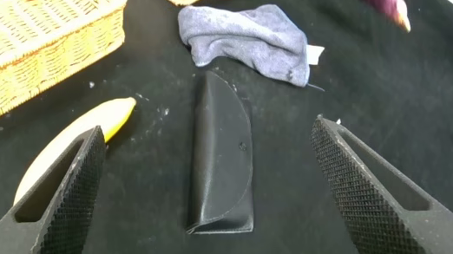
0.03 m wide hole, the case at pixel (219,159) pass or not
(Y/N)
N
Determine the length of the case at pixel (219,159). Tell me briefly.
Looks like 0.159 m.
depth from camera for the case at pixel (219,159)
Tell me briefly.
The depth is 0.279 m.
